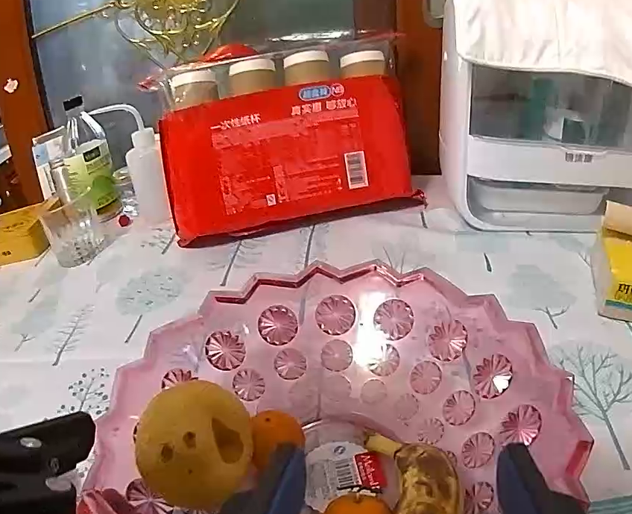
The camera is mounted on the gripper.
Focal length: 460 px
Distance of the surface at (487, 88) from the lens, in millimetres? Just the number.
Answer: 400
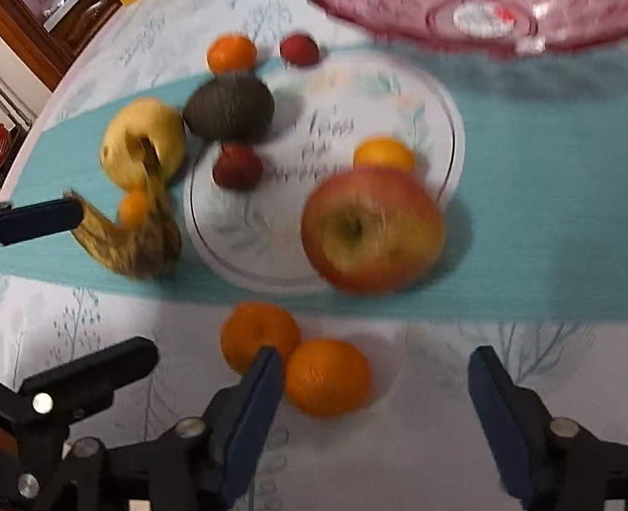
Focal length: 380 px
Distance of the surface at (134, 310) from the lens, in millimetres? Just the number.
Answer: 251
